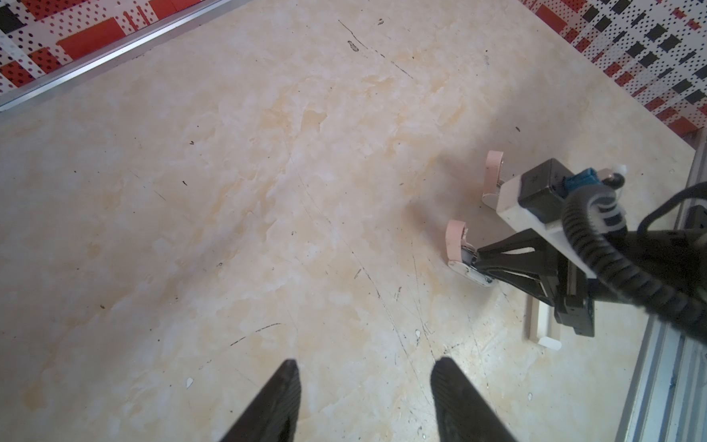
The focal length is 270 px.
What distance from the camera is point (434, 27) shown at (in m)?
0.459

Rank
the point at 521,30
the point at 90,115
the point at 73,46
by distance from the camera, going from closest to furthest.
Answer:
the point at 90,115
the point at 73,46
the point at 521,30

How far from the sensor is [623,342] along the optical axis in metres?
0.332

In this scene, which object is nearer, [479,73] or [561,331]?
[561,331]

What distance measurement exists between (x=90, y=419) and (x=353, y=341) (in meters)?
0.225

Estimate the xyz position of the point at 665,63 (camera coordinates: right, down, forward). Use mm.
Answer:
(607, -286, 493)

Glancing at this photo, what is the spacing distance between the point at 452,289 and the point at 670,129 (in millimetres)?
652

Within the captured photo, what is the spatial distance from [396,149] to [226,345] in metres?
0.288

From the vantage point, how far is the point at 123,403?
0.241 m

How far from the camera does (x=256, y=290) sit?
28.5cm

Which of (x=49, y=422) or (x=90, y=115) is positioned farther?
(x=90, y=115)

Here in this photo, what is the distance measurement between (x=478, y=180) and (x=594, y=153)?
0.236 metres

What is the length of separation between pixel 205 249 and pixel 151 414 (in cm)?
13.7

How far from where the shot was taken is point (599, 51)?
1.800 feet

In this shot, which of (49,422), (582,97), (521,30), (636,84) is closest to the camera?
(49,422)

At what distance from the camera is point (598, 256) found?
0.090 metres

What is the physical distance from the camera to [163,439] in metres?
0.237

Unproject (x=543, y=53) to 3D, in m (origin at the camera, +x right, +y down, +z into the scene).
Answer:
(0.358, -0.295, 0.491)

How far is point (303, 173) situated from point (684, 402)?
545 mm

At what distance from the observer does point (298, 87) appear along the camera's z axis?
1.224 feet

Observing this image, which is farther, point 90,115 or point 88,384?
point 90,115

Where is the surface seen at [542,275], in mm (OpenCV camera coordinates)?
(165, 45, 228)

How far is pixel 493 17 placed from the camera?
1.632ft
